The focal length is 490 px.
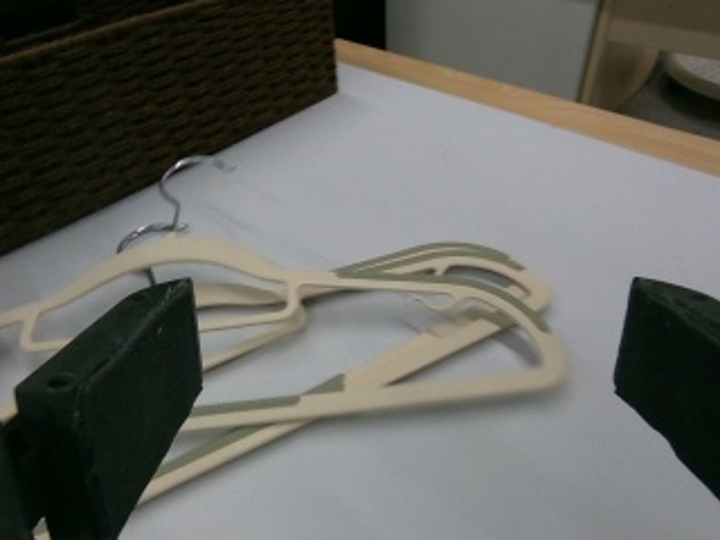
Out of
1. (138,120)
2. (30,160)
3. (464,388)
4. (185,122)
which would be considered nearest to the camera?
(464,388)

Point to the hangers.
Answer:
(406,358)

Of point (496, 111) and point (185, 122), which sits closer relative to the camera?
point (185, 122)

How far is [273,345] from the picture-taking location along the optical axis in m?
0.283

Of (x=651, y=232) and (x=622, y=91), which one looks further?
(x=622, y=91)

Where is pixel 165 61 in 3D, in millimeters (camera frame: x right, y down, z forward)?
(-150, -161, 376)

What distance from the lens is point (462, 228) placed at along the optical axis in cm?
34.4

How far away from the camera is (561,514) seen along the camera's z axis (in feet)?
0.670

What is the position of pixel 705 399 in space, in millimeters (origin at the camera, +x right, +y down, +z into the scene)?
(54, 20, 76)

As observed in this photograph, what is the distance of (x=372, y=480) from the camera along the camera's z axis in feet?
0.728

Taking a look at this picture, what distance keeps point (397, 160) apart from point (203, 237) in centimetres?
17.1

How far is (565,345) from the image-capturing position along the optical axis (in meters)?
0.266

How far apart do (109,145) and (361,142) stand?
0.673 feet

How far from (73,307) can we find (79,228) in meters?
0.091

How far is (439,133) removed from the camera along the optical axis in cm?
44.2

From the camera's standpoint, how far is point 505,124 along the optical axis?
0.444 m

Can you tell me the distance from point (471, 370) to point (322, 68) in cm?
35.5

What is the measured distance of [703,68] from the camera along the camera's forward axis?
156.4cm
